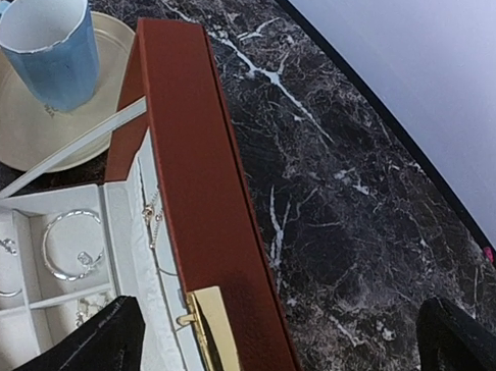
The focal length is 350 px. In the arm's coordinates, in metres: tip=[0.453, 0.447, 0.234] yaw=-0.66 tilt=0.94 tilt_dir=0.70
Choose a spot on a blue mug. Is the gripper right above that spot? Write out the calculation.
Blue mug: at (45, 30)
Where the gripper would land: (280, 319)
Error right in the picture ≈ -0.193 m
Error up in the picture ≈ 0.225 m
Picture right, in the arm's axes = (cos(yaw), sin(yaw)) = (cos(-0.66), sin(-0.66)) = (0.790, -0.613)
Picture up, in the arm's axes = (-sin(yaw), cos(yaw)) = (0.613, 0.790)
Move = error right × picture right + error up × picture up = -0.193 × (0.790, -0.613) + 0.225 × (0.613, 0.790) = (-0.015, 0.296) m
Target = tip + move = (0.453, 0.447) + (-0.015, 0.296) = (0.438, 0.743) m
Distance to move = √((-0.015)² + 0.296²) = 0.296 m
Lined up (within 0.02 m)? 0.296 ≥ 0.02, so no
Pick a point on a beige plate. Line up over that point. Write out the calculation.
Beige plate: at (19, 131)
Where the gripper would land: (280, 319)
Error right in the picture ≈ -0.216 m
Error up in the picture ≈ 0.146 m
Picture right, in the arm's axes = (cos(yaw), sin(yaw)) = (cos(-0.66), sin(-0.66)) = (0.790, -0.613)
Picture up, in the arm's axes = (-sin(yaw), cos(yaw)) = (0.613, 0.790)
Move = error right × picture right + error up × picture up = -0.216 × (0.790, -0.613) + 0.146 × (0.613, 0.790) = (-0.081, 0.248) m
Target = tip + move = (0.453, 0.447) + (-0.081, 0.248) = (0.372, 0.695) m
Distance to move = √((-0.081)² + 0.248²) = 0.261 m
Lined up before the move (within 0.02 m)? 0.261 ≥ 0.02, so no
